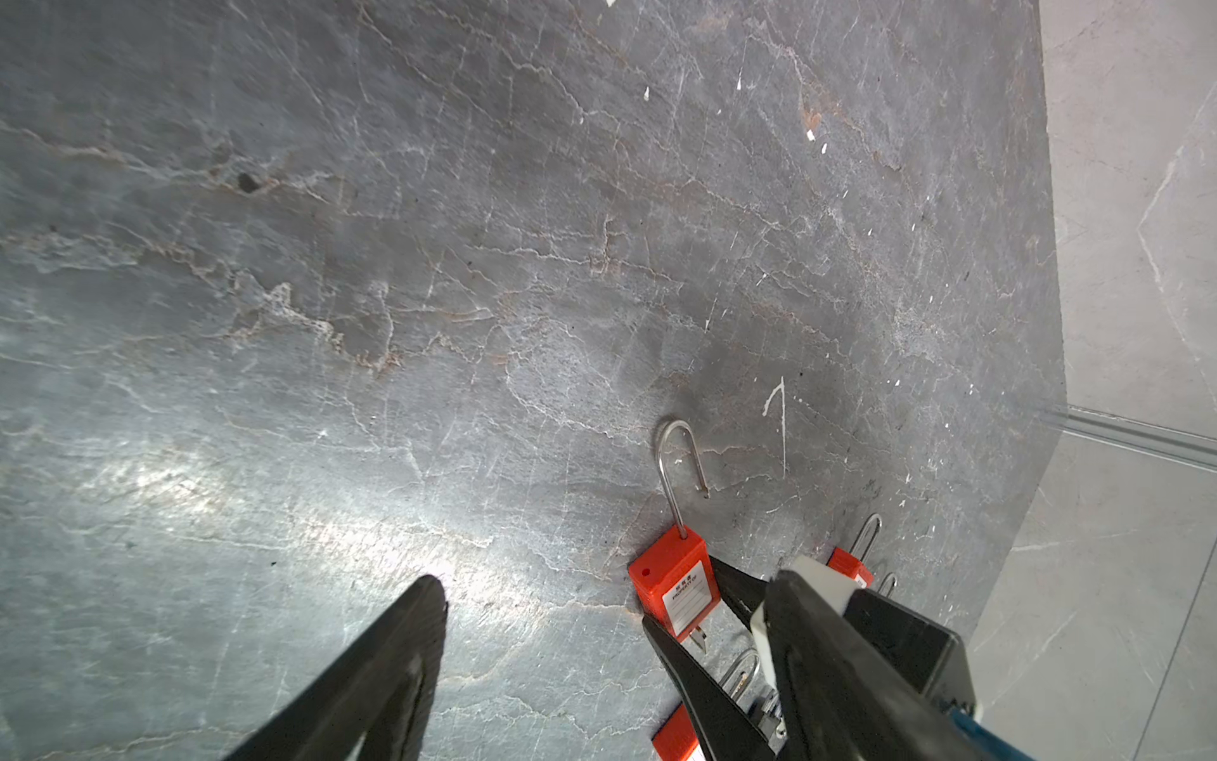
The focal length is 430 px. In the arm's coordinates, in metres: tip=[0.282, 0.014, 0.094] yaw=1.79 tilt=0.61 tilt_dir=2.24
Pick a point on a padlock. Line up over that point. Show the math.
Padlock: at (669, 574)
Going straight down, the gripper lands at: (482, 459)
Offset right in the picture ≈ 0.082 m
Offset up in the picture ≈ -0.072 m
Picture right, in the arm's axes = (cos(yaw), sin(yaw)) = (cos(1.79), sin(1.79)) = (-0.217, 0.976)
Picture up, in the arm's axes = (-sin(yaw), cos(yaw)) = (-0.976, -0.217)
Move = offset right * picture right + offset up * picture up = 0.082 * (-0.217, 0.976) + (-0.072) * (-0.976, -0.217) = (0.052, 0.096) m
Target = tip + move = (0.282, 0.014) + (0.052, 0.096) = (0.334, 0.110) m
Distance to move = sqrt(0.052^2 + 0.096^2) = 0.109 m
Lined up before the move (within 0.02 m)? 0.109 >= 0.02, so no
